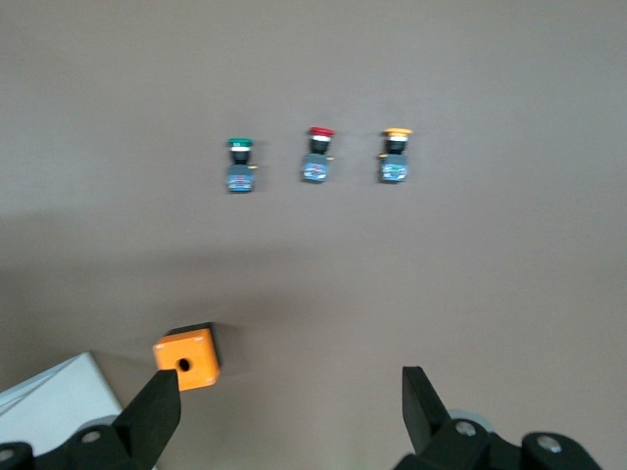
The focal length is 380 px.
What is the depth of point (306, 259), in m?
0.61
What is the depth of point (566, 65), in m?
0.58
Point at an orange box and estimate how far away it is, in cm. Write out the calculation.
Location: (188, 352)
Opposite edges: (158, 366), (216, 354)
Size in the image = sqrt((216 - 158)**2 + (366 - 354)**2) = 59 px
Real size ~ 8.6 cm
Distance = focal length * real size / size in the image = 380 * 8.6 / 59 = 55.4 cm
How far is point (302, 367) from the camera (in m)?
0.64
